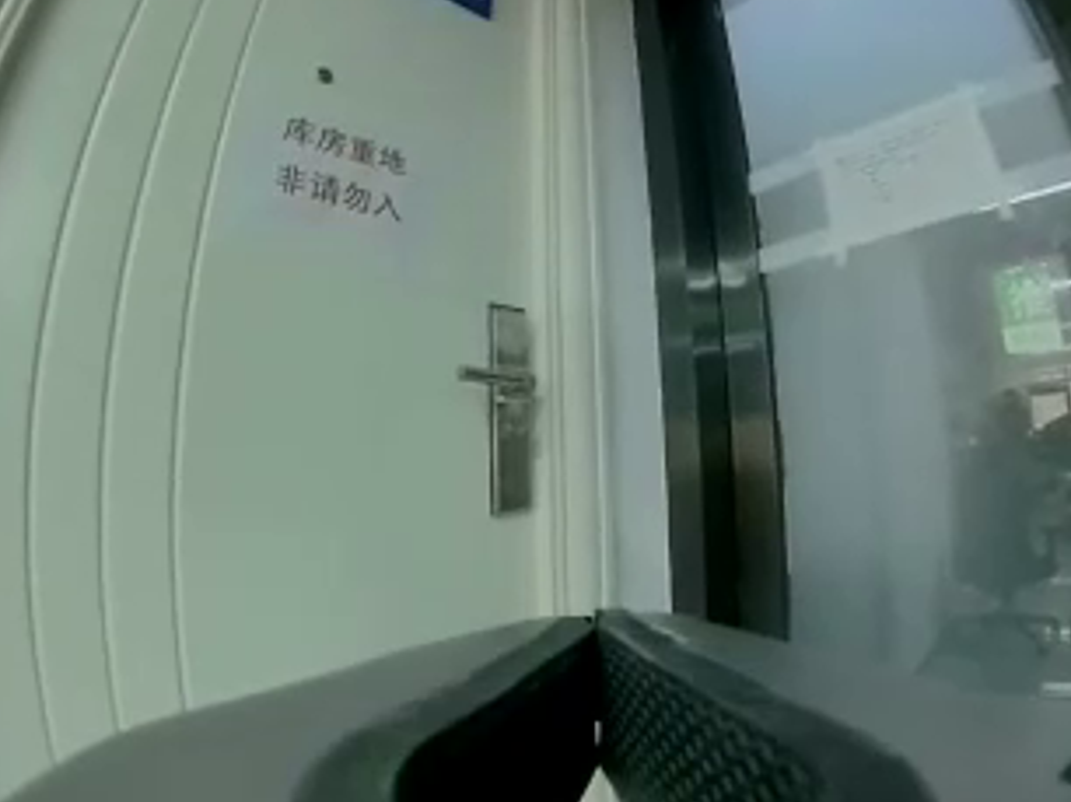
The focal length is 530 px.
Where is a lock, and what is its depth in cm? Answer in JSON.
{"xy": [505, 408], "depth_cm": 81.8}
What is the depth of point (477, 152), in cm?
86.4
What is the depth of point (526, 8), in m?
1.00
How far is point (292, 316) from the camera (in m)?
0.62
